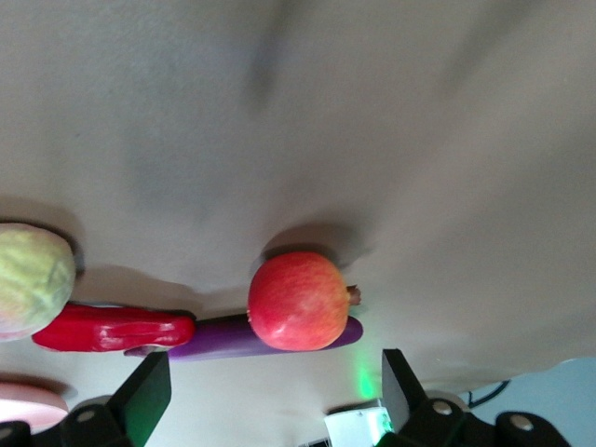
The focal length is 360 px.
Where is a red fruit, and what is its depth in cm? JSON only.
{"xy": [299, 297], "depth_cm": 24.9}
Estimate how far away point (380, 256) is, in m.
0.309
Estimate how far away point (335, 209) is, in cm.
25.4
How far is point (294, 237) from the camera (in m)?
0.276
